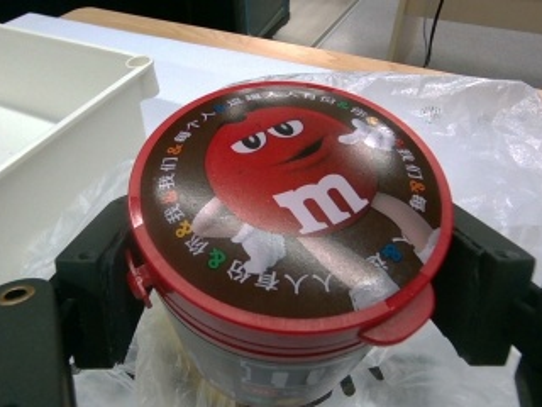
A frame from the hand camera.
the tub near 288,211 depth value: 7.6cm
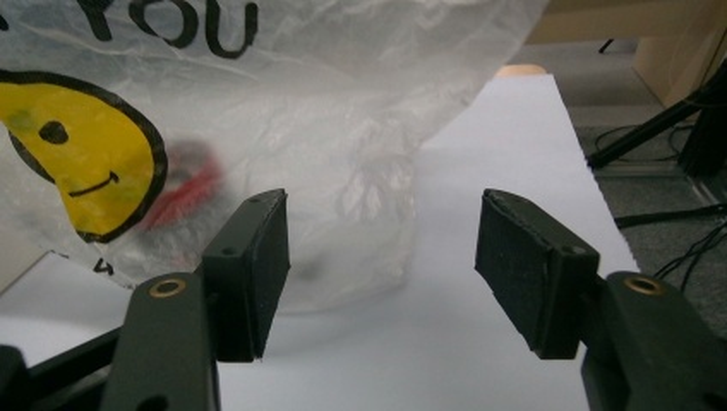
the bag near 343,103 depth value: 21.0cm
